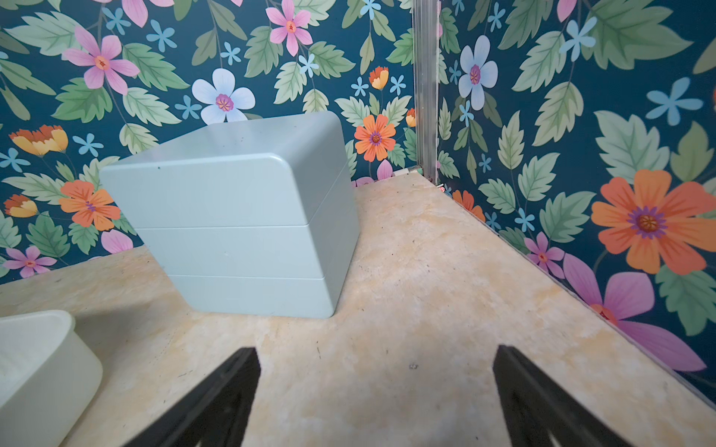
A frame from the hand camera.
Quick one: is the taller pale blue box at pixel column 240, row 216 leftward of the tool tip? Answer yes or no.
yes
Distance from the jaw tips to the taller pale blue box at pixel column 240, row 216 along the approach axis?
11.7 cm
